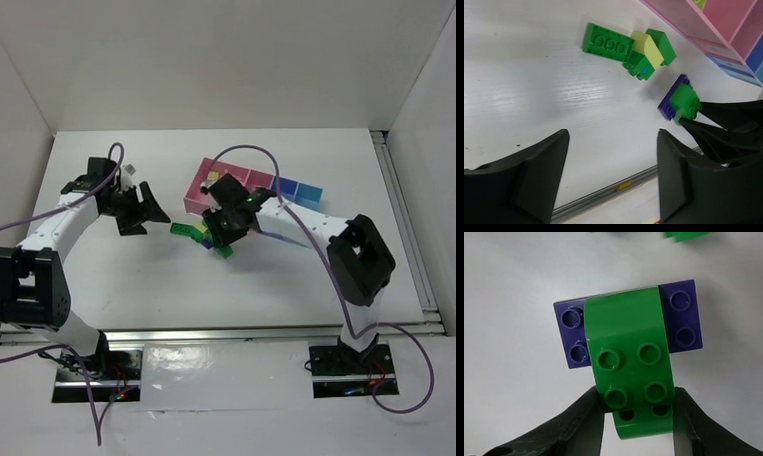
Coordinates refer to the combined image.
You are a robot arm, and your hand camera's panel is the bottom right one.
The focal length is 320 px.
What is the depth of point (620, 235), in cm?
18.5
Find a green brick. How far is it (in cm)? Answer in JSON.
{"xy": [627, 358], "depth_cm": 12.5}
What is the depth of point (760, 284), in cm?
18.4
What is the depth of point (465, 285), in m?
0.212
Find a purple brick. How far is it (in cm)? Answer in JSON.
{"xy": [682, 315], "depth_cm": 13.9}
